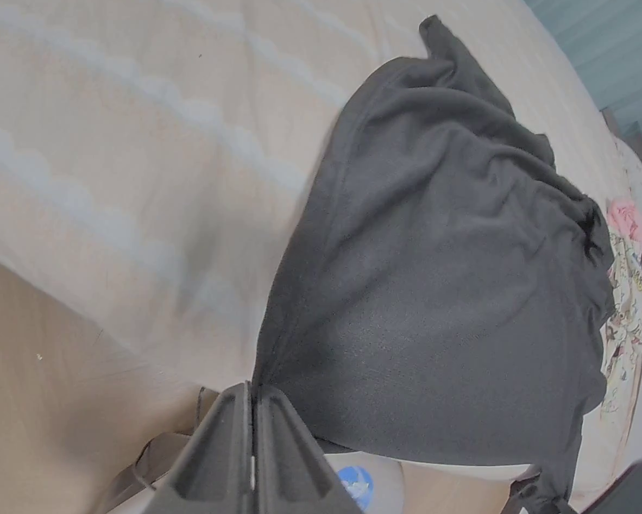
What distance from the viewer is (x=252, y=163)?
0.474 feet

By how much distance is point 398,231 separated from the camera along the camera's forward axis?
6.66 inches

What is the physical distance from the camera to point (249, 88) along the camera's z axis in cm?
14.9

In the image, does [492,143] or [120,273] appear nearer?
[120,273]

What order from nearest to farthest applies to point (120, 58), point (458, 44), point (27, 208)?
point (27, 208), point (120, 58), point (458, 44)

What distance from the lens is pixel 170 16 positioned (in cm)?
12.9

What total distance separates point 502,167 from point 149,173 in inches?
10.65

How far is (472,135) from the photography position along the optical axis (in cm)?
21.1

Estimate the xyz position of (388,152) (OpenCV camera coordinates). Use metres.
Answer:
(0.043, -0.063, 0.170)

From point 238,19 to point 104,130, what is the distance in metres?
0.124

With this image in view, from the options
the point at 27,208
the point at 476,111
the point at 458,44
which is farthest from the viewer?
the point at 458,44

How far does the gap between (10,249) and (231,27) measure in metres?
0.195

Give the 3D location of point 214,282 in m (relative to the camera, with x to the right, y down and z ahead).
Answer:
(-0.051, 0.013, 0.130)

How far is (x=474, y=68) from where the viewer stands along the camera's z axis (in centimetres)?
25.3

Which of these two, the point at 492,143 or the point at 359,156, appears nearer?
the point at 359,156

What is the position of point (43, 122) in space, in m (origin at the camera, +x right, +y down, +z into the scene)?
(-0.139, -0.071, 0.090)

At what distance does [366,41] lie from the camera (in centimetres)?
20.6

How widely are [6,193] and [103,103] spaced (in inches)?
2.80

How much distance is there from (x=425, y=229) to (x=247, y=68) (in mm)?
150

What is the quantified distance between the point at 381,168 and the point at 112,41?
0.181 m

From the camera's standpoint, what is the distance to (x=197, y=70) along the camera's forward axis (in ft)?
0.440

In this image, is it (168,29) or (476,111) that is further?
(476,111)

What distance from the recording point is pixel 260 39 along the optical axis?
0.159 metres
